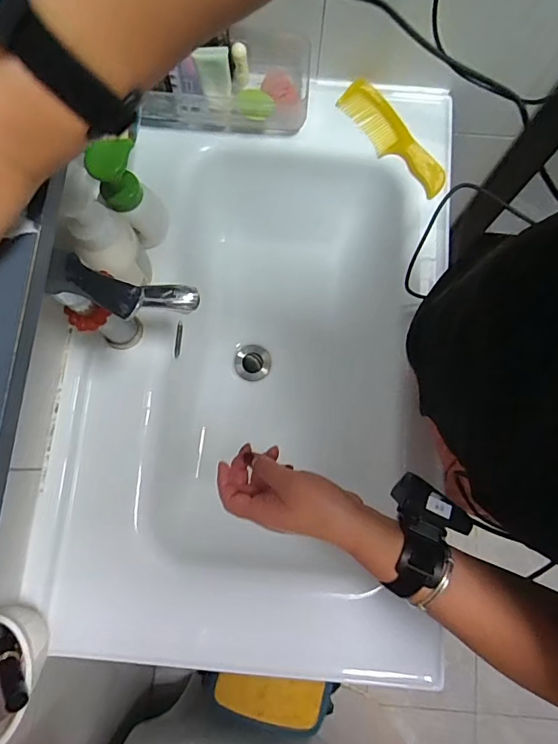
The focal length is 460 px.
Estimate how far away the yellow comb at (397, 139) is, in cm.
67.6
